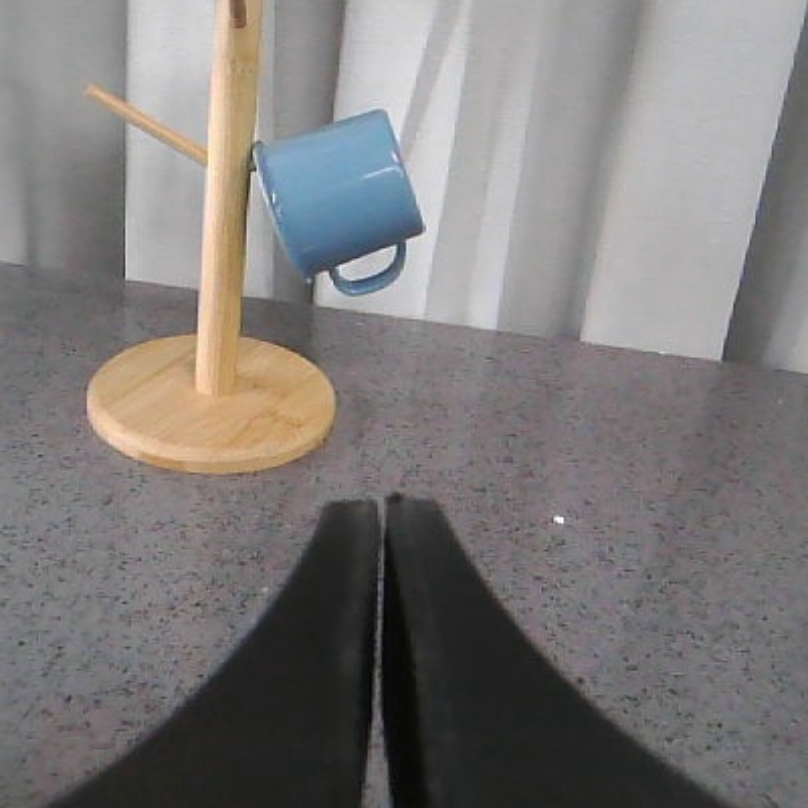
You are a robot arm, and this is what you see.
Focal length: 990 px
Query: Quick check: is the cup too wide for fingers that open to 0.2 metres?
Result: no
Query: Hey, how would you shift the cup at (336, 184) so it ends up where the wooden mug tree at (215, 400) is? Use the camera's left/right, up/down and forward/back. Measure in metres.
Result: 0.068 metres to the left, 0.106 metres down and 0.060 metres forward
